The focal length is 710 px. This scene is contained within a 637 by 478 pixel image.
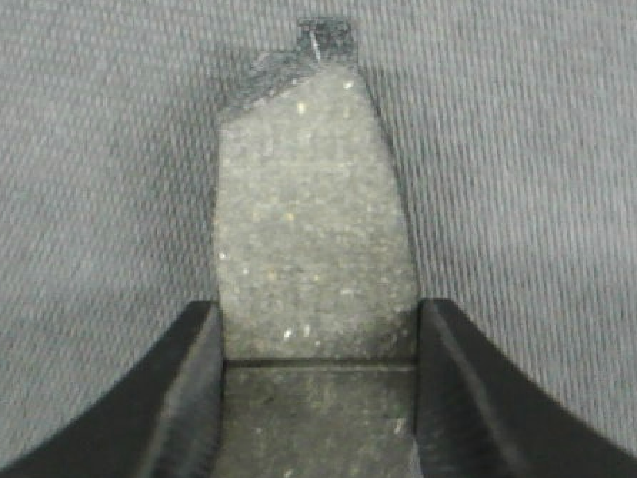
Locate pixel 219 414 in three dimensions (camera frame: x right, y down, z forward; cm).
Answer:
(-1.6, 2.8, 11.5)

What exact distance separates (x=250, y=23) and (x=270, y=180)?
51 millimetres

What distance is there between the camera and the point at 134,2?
0.148 m

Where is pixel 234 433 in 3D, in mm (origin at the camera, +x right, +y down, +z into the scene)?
(-15, 34, 129)

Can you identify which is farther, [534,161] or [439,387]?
[534,161]

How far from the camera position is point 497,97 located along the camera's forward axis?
0.154m

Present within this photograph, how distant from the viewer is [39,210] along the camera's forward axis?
0.157 meters

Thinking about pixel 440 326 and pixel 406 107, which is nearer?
pixel 440 326

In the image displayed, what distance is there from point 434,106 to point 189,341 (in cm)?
8.2

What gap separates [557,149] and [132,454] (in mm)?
117

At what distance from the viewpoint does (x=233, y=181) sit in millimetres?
116

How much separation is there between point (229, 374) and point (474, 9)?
3.62 inches

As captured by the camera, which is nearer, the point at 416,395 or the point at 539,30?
the point at 416,395

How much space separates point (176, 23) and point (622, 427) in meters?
0.137

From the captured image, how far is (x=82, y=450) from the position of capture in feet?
0.249

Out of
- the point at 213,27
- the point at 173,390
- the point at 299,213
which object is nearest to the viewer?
the point at 173,390

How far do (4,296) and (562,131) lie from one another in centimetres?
12.9

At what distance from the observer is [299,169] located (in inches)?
4.52

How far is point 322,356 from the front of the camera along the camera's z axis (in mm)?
114

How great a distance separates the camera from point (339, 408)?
115 millimetres

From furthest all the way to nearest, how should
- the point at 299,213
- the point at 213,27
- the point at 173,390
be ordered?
the point at 213,27 → the point at 299,213 → the point at 173,390

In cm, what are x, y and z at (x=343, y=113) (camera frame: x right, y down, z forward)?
(0.4, -2.1, 11.7)

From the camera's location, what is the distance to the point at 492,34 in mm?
151
